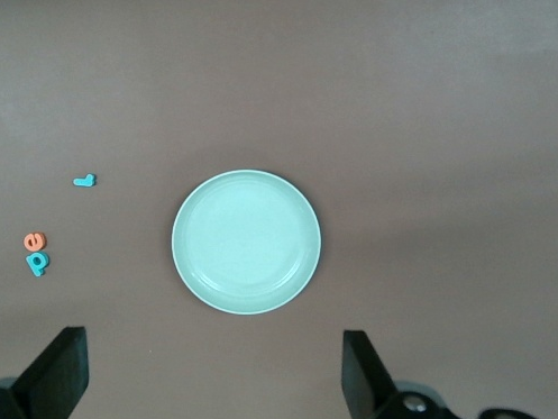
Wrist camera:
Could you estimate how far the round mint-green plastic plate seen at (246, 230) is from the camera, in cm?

59.7

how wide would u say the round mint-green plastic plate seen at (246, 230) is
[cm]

19.8

